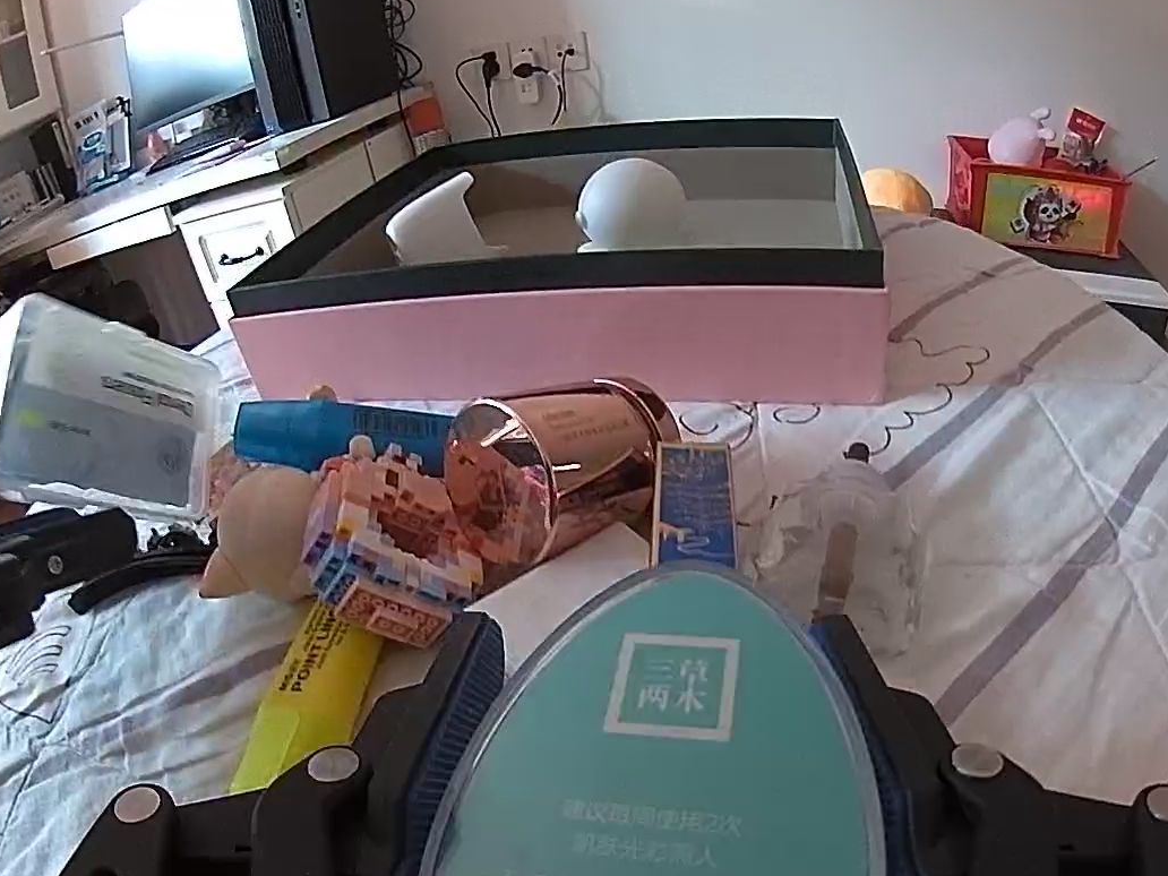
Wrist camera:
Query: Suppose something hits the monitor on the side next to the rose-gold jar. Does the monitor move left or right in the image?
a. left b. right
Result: a. left
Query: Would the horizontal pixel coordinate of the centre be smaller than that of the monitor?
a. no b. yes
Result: a. no
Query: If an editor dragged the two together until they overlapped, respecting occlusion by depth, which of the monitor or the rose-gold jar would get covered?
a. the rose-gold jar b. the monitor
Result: b. the monitor
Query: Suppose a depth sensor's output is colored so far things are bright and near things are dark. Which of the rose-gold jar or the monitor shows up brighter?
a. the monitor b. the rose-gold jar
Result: a. the monitor
